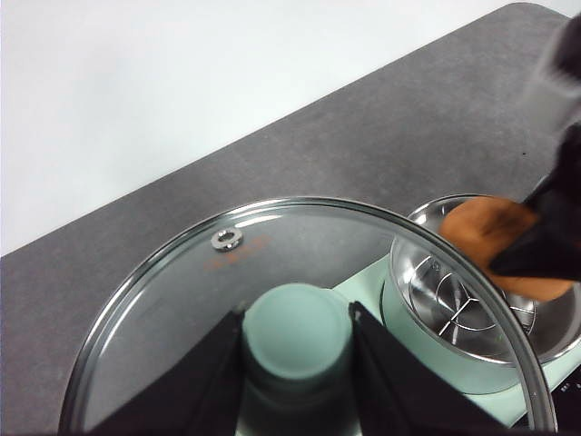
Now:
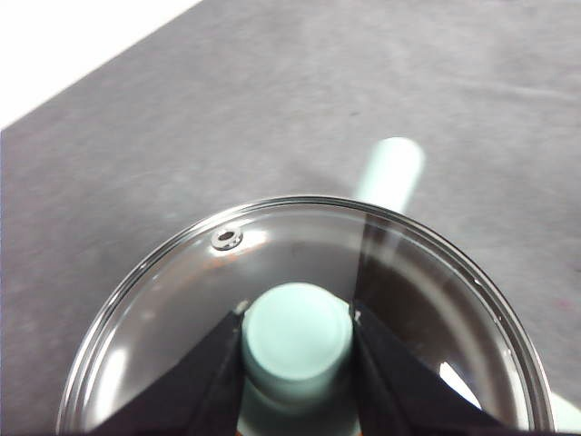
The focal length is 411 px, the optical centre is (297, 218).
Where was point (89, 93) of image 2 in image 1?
[339, 103]
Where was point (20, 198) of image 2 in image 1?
[297, 161]
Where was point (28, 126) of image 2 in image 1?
[301, 118]
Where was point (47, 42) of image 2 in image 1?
[326, 67]
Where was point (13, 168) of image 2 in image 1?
[292, 142]
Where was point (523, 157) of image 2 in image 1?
out of view
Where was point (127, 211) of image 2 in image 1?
[358, 183]
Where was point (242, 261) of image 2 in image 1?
moved
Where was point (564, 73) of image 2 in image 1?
out of view
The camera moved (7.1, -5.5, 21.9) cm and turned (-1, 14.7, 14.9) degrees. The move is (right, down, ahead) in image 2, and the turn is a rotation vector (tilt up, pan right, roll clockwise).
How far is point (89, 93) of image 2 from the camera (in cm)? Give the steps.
Match in image 1: (339, 103)
Lens distortion: small
Without the rotation = (339, 103) rotated by (1, -14.7, -14.9) degrees = (201, 100)
Shift in x = 201 - 89 = 112 px
Pixels from centre = 201 - 297 = -96 px
Depth = (focal length * move right - pixels from centre * move ahead) / shift = (411 * 7.1 - (-96) * 21.9) / 112 = (2918.1 - (-2102.4)) / 112 = 5020.5 / 112 = 44.8 cm
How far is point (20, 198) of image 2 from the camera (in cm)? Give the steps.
Match in image 1: (297, 161)
Lens distortion: small
Without the rotation = (297, 161) rotated by (1, -14.7, -14.9) degrees = (174, 167)
Shift in x = 174 - 20 = 154 px
Pixels from centre = 174 - 297 = -123 px
Depth = (focal length * move right - pixels from centre * move ahead) / shift = (411 * 7.1 - (-123) * 21.9) / 154 = (2918.1 - (-2693.7)) / 154 = 5611.8 / 154 = 36.4 cm
